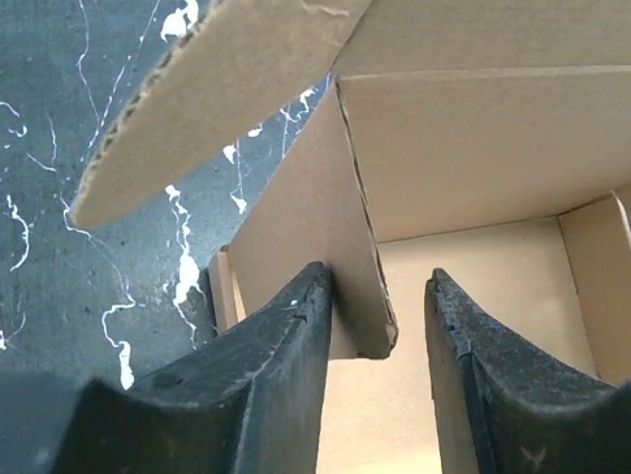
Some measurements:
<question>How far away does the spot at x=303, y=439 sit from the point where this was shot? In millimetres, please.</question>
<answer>104</answer>
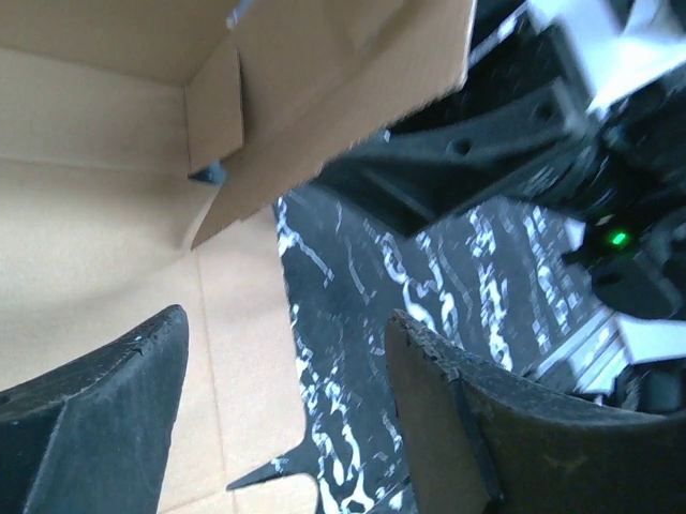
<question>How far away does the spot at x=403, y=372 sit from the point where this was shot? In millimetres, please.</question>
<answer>124</answer>
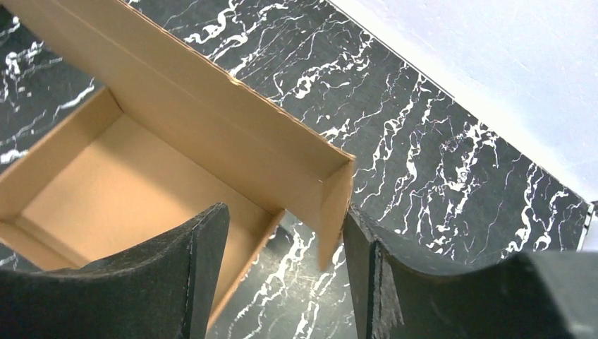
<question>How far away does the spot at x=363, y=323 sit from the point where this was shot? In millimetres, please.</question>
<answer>108</answer>
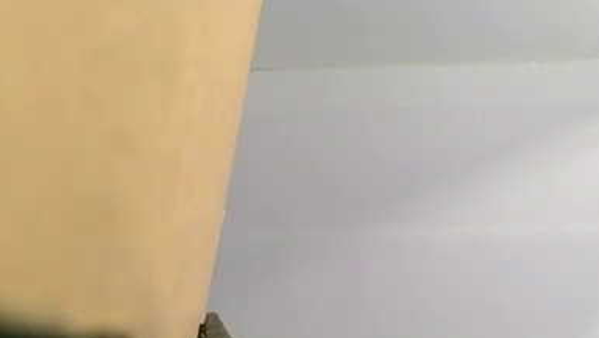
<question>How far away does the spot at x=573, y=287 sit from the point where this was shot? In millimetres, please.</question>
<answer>855</answer>
